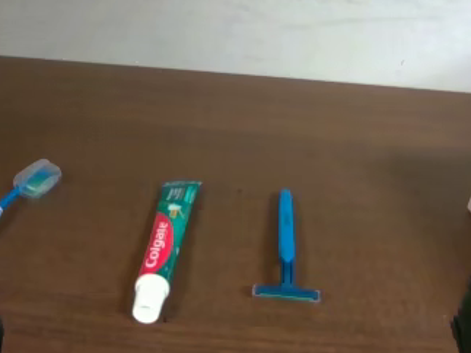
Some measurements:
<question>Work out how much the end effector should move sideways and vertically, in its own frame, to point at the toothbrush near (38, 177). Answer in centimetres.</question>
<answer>The alignment correction needed for the toothbrush near (38, 177) in the gripper's frame is 16.1 centimetres to the left and 13.1 centimetres down.</answer>
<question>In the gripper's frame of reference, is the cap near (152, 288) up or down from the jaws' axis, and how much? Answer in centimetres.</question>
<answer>In the end effector's frame, the vertical correction needed to align with the cap near (152, 288) is 13.7 centimetres down.</answer>
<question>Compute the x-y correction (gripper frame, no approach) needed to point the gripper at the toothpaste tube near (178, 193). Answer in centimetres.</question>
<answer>The gripper should go 4.3 centimetres to the left and 13.5 centimetres down.</answer>
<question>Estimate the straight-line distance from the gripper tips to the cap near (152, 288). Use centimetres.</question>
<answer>About 20.5 centimetres.</answer>
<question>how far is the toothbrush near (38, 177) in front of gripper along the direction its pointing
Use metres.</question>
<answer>The toothbrush near (38, 177): 0.265 metres.</answer>
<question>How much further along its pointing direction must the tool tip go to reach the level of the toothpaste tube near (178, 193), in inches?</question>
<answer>Roughly 9.8 inches.</answer>
